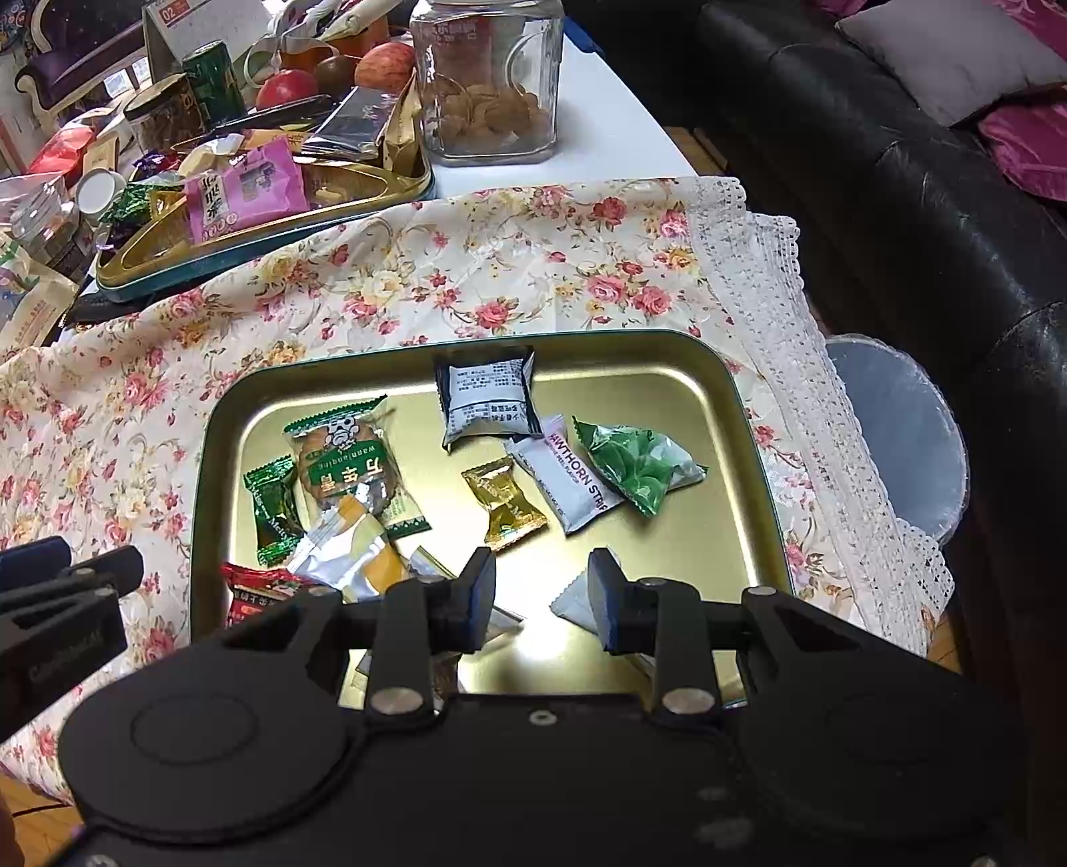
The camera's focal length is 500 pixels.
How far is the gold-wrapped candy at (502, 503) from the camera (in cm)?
26.5
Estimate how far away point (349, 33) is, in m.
0.449
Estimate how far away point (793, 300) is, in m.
0.340
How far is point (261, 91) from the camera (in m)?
0.377
